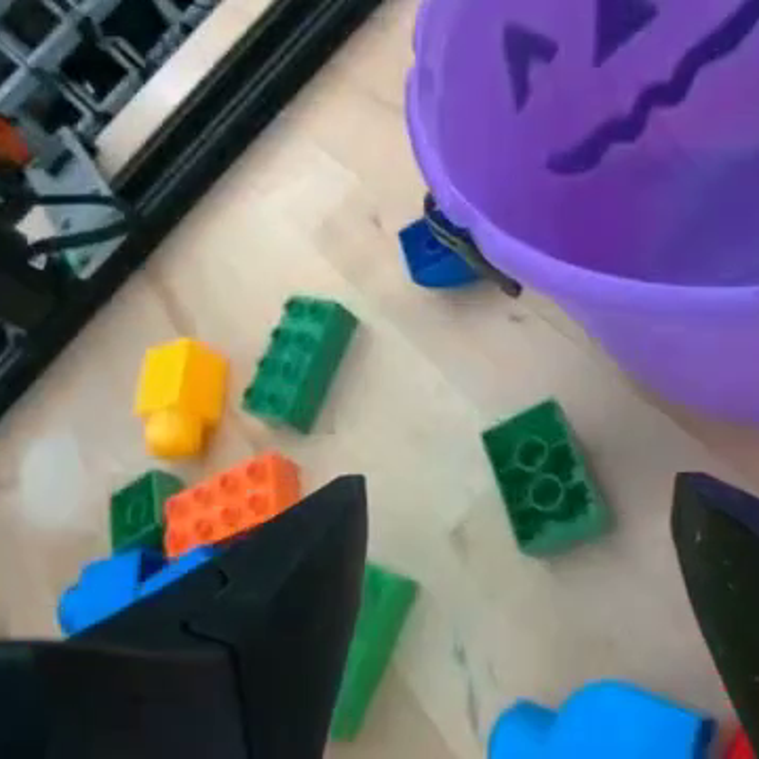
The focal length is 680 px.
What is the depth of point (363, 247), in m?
0.366
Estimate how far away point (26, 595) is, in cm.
37.6
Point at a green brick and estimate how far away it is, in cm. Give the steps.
Position in the image: (545, 479)
Edge pixels: (516, 415), (572, 547)
Size in pixels = √((572 − 516)² + (547 − 415)²) = 143 px
Actual size ≈ 5.2 cm
Depth = focal length × actual size ÷ size in pixels = 680 × 5.2 ÷ 143 = 24.7 cm
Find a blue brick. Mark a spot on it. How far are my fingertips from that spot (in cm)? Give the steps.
Where the fingertips would meet: pixel (518, 500), depth ≈ 10.9 cm
Blue brick: pixel (606, 726), depth ≈ 19.3 cm
Forward = object depth − fingertip depth = 19.3 − 10.9 = 8.4 cm
Right of the fingertips ≈ 3.3 cm
Down from the fingertips ≈ 7.9 cm
Total distance = √(forward² + right² + down²) = √(8.4² + 3.3² + 7.9²) = 12.0 cm
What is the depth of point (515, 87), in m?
0.220
